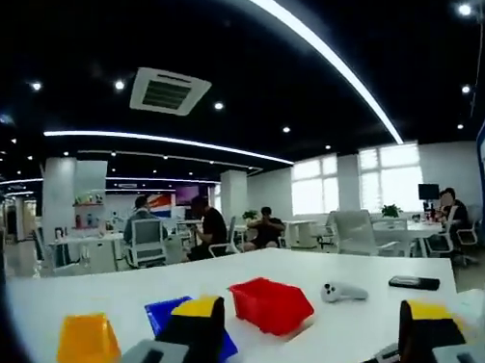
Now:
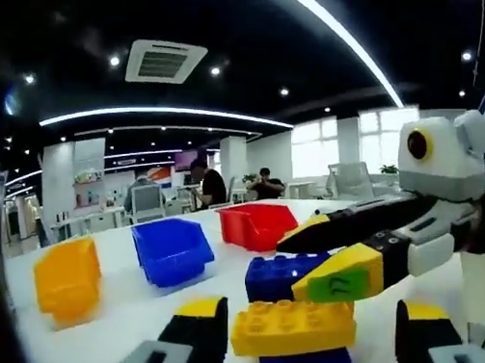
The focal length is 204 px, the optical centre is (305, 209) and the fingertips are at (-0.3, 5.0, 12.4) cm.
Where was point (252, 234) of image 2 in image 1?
[267, 318]
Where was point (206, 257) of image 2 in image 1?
[232, 351]
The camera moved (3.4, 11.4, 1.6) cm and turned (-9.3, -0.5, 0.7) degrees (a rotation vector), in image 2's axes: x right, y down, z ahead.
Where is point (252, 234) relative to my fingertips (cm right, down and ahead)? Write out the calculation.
Match in image 1: (267, 318)
Lens distortion: too large to triangulate
Estimated depth ≈ 37.4 cm
Right of the camera ≈ -10.0 cm
Down from the camera ≈ 4.7 cm
Offset = (right, down, depth) - fingertips = (-10.0, 4.7, 37.4) - (-0.3, 5.0, 12.4) = (-9.7, -0.3, 25.0) cm
Would closing now pinch that exact spot? no
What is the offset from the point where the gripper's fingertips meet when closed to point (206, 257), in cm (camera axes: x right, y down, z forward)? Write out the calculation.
Match in image 1: (232, 351)
Lens distortion: too large to triangulate
Estimated depth ≈ 27.8 cm
Right of the camera ≈ -14.9 cm
Down from the camera ≈ 7.3 cm
Offset = (right, down, depth) - fingertips = (-14.9, 7.3, 27.8) - (-0.3, 5.0, 12.4) = (-14.6, 2.3, 15.4) cm
Would closing now pinch that exact spot? no
